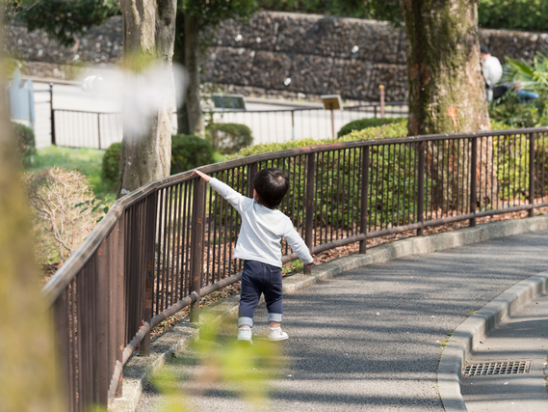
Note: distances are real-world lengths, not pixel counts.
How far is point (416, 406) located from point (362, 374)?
1014 mm

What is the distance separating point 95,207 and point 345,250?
3275mm

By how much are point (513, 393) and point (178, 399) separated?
734 centimetres

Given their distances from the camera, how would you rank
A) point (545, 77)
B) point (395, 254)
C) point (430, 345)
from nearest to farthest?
1. point (430, 345)
2. point (395, 254)
3. point (545, 77)

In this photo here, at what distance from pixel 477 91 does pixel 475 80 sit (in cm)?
14

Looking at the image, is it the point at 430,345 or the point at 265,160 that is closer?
the point at 430,345

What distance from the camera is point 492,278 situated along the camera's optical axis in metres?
13.8

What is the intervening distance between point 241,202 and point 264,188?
374mm

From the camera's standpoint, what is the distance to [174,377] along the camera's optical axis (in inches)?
110

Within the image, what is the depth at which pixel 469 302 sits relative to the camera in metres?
12.3

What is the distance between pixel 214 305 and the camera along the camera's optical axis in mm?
11383

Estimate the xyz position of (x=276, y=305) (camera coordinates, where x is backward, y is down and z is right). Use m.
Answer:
(-10.12, 0.67, 0.02)

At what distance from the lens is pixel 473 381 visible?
31.8 feet

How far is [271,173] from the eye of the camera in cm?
973

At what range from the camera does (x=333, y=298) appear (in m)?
12.5

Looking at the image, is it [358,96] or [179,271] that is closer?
[179,271]

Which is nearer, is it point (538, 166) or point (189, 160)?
point (538, 166)

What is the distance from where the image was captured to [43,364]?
6.61ft

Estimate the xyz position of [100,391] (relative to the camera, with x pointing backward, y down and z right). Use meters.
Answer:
(-6.65, 0.82, -0.77)

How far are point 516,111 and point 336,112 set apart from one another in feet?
101

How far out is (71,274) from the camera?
529 centimetres

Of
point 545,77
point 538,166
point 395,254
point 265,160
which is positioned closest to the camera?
point 265,160

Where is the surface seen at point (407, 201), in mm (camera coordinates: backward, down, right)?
(-16641, -53, 1480)
